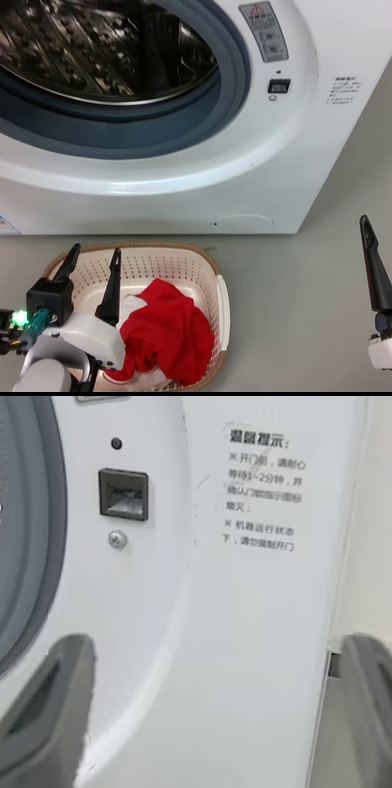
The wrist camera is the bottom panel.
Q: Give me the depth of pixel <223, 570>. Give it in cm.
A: 26.6 cm
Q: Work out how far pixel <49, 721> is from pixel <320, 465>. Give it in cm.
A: 17.4 cm
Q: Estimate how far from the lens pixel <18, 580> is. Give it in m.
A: 0.320 m
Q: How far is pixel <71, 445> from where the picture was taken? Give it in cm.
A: 28.3 cm
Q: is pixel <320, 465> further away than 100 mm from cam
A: yep
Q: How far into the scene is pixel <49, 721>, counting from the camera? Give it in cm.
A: 9.0 cm
